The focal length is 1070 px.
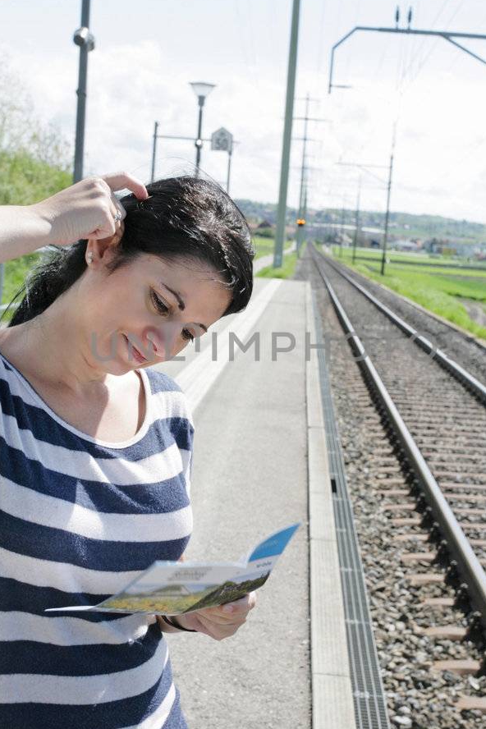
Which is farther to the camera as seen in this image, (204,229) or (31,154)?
(31,154)

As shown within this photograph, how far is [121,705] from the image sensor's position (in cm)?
181

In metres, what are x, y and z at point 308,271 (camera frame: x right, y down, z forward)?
(3.93, -5.60, 64.24)

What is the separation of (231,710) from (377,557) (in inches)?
120

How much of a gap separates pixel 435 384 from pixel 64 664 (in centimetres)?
1542

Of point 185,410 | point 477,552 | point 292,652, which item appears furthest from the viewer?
point 477,552

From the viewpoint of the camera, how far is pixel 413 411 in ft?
45.8

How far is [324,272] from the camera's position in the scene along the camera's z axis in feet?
219

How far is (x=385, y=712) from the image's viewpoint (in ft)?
16.6

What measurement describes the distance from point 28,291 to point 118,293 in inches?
15.2

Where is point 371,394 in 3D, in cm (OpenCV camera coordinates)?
(184, 43, 1531)

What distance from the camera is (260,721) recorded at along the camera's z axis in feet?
15.7

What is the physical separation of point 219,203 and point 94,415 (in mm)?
453

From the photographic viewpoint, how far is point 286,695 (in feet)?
16.6

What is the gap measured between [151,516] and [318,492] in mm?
7053

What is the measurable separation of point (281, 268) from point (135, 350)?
1633 inches

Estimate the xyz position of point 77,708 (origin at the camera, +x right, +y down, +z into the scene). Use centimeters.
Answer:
(-26, 55, 174)

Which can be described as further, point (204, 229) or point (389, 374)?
point (389, 374)

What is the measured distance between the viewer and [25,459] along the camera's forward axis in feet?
5.55

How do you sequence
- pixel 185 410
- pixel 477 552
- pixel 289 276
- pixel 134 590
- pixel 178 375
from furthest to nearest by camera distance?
pixel 289 276, pixel 178 375, pixel 477 552, pixel 185 410, pixel 134 590

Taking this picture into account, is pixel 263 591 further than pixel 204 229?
Yes

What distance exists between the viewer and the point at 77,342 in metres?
1.86

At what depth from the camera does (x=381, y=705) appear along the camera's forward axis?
16.9ft
